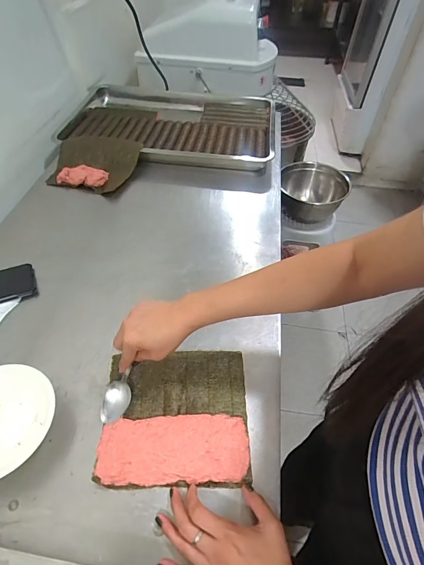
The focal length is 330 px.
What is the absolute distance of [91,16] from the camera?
40.69 inches

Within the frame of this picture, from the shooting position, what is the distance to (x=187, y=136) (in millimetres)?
950

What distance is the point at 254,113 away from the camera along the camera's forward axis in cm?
103.4

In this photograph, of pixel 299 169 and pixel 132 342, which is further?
pixel 299 169

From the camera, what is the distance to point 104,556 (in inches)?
14.28

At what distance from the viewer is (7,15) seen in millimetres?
787

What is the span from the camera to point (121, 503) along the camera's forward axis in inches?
15.57

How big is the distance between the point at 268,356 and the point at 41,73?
97.8cm

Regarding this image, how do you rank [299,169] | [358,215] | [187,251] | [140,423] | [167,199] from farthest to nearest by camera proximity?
[358,215], [299,169], [167,199], [187,251], [140,423]

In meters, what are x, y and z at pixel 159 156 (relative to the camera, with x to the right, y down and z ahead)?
(-0.134, -0.324, 0.850)

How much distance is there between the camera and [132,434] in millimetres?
442

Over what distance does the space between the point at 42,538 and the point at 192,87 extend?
4.455 feet

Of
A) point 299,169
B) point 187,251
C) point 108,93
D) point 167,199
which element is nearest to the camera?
point 187,251

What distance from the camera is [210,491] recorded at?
15.94 inches

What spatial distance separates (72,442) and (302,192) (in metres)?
1.220

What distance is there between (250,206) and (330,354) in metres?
0.839

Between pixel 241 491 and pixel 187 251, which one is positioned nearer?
pixel 241 491

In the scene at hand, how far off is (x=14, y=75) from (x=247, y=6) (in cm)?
78.8

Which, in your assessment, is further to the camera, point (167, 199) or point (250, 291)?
point (167, 199)

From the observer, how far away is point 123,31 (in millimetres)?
1146

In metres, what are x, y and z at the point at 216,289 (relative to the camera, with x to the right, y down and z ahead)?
(0.006, 0.009, 0.415)

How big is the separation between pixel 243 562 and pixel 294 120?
145.7cm

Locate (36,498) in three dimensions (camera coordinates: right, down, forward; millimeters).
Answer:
(-212, 261, 399)
